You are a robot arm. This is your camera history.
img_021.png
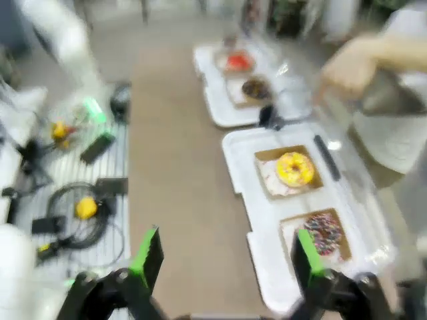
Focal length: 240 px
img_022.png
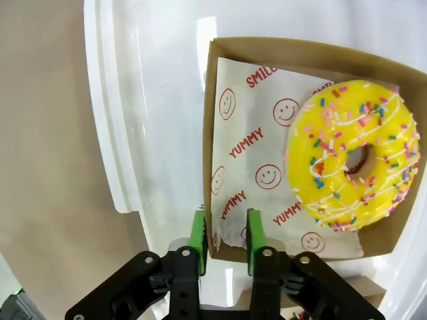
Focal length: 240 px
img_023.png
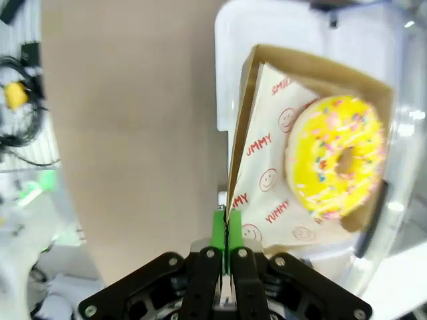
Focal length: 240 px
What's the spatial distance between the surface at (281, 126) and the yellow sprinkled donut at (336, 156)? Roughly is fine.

4 cm.

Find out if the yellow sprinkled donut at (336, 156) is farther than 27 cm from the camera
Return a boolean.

False

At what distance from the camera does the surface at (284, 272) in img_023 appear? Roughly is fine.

9 cm.

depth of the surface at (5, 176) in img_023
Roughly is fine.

49 cm.

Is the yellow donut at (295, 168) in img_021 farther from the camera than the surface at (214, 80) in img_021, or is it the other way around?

The surface at (214, 80) in img_021.

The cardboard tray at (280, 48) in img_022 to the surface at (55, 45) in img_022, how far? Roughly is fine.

16 cm.

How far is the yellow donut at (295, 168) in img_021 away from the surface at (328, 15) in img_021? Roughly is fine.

303 cm.

